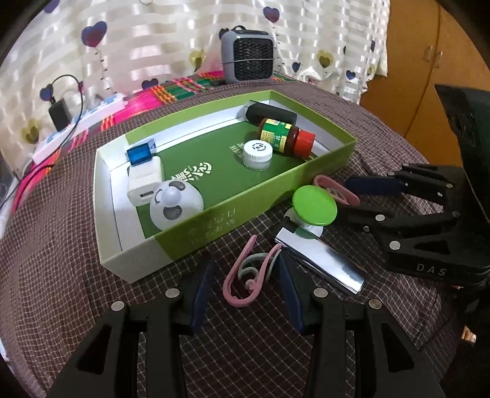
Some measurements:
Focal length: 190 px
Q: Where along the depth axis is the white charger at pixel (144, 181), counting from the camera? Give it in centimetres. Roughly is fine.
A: about 14 cm
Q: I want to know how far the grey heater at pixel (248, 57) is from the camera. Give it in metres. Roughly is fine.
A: about 0.28 m
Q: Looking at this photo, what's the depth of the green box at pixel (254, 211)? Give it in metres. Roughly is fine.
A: about 0.13 m
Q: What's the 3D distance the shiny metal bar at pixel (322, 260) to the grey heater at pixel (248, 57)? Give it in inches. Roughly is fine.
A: about 15 in
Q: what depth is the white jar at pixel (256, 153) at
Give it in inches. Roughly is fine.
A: about 6 in
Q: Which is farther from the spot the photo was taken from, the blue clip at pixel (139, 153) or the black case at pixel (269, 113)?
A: the black case
